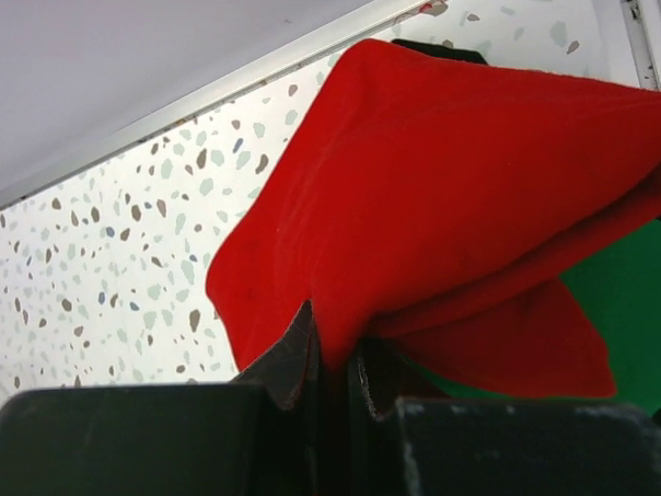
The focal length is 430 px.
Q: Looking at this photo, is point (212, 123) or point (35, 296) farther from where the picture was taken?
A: Point (35, 296).
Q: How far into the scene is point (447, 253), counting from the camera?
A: 11.4cm.
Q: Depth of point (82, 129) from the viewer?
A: 48.8cm.
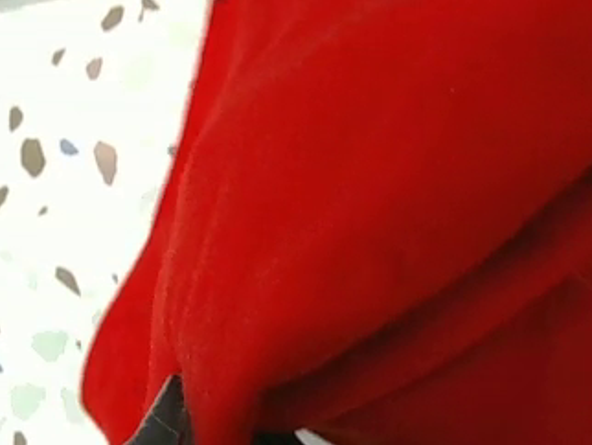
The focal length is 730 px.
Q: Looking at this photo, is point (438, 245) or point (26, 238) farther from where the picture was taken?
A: Point (26, 238).
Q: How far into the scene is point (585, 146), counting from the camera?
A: 10.7cm.
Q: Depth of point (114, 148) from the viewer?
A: 32.4cm.
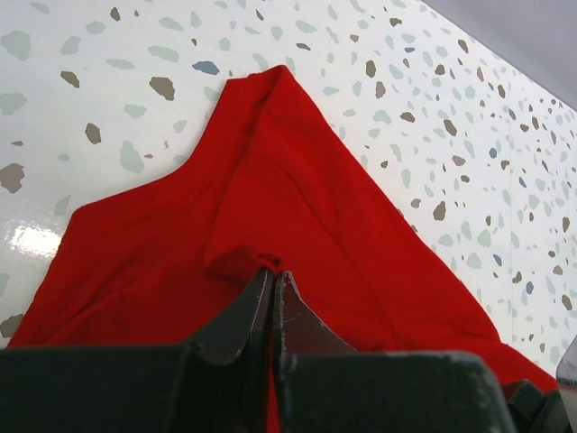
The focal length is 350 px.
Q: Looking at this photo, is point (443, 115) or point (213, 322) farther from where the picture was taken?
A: Point (443, 115).
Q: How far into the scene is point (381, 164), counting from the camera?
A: 32.3cm.
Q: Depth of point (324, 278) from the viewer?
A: 25.5cm.
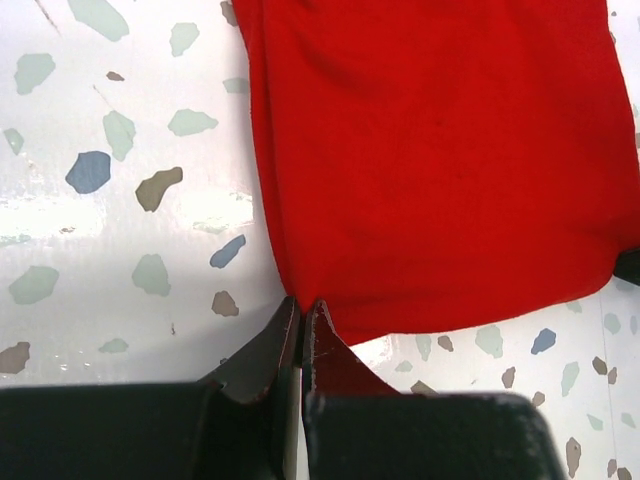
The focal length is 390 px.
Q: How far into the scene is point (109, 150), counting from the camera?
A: 13.4cm.
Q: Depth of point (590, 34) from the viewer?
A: 21.9cm.
